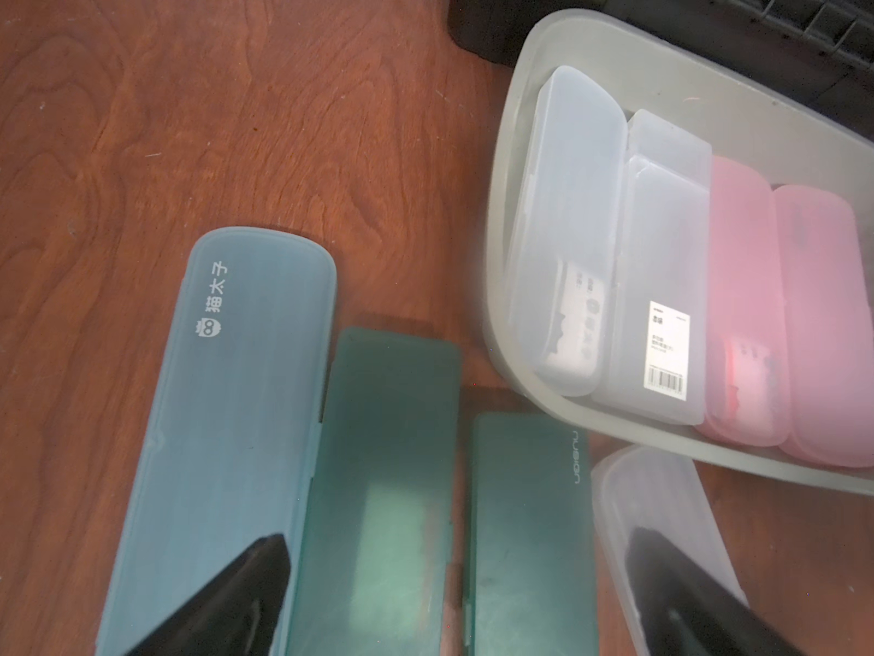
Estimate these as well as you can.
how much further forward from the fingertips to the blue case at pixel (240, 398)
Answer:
0.088 m.
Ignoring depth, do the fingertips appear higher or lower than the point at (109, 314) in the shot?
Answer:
Lower.
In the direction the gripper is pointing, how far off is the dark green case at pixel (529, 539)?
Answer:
0.065 m.
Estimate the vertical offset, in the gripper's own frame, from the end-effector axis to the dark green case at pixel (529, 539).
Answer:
Down by 0.087 m.
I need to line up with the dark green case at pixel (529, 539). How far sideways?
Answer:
Right by 0.036 m.
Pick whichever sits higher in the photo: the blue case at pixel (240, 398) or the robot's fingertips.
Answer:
The blue case at pixel (240, 398).
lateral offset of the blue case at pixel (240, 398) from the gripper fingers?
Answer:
Left by 0.110 m.
